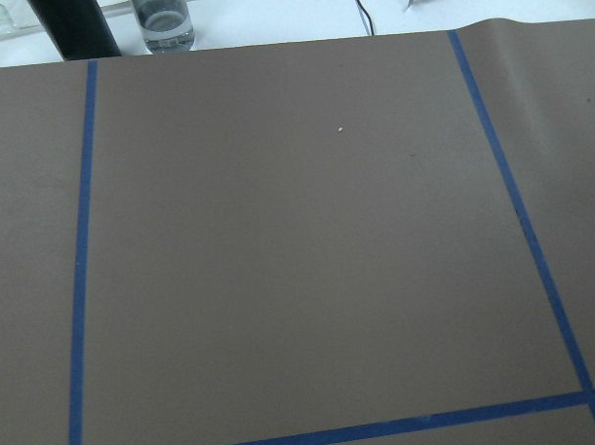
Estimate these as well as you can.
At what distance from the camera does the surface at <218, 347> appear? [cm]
The camera is 36.1 centimeters from the surface at <218, 347>.
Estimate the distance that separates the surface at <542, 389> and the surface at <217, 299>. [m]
Roughly 0.270 meters in a straight line.
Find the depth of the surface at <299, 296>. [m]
Around 0.380 meters.
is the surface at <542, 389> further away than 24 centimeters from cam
Yes.
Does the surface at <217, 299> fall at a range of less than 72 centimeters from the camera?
Yes.
